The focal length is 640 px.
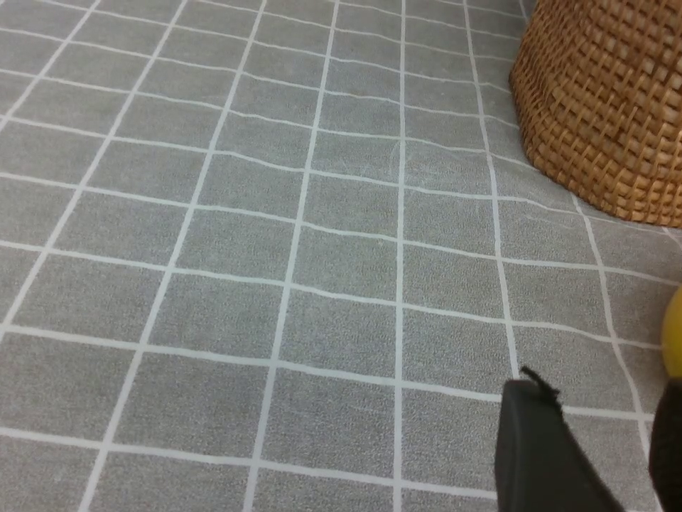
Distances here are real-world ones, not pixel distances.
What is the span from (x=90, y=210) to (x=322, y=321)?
114 millimetres

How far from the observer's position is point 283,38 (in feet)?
1.366

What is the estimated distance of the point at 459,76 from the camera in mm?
417

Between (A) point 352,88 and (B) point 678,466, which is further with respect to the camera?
(A) point 352,88

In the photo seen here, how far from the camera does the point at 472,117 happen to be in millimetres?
383

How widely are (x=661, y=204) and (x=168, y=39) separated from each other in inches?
11.62

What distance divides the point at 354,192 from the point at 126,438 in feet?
0.524

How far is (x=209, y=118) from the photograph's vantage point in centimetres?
34.3

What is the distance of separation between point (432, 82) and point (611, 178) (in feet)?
0.436

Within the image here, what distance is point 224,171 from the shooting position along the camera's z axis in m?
0.313

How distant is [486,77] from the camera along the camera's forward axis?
421 mm

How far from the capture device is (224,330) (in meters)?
0.248

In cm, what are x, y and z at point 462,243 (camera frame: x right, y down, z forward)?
(5.8, -0.6, 30.3)

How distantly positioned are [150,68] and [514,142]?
0.695 feet

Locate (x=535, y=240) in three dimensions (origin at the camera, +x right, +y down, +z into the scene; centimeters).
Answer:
(9.5, -0.8, 31.3)

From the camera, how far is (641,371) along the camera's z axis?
26.5 cm

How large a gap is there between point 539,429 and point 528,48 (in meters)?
0.340

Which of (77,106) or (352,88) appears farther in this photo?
(352,88)

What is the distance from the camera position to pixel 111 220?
28.0 centimetres

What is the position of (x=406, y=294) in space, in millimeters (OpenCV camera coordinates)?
(28, 16, 275)

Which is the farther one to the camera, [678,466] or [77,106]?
[77,106]

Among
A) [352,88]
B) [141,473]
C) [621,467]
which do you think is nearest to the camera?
[141,473]

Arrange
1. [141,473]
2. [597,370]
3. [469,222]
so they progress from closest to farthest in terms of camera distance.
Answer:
[141,473], [597,370], [469,222]
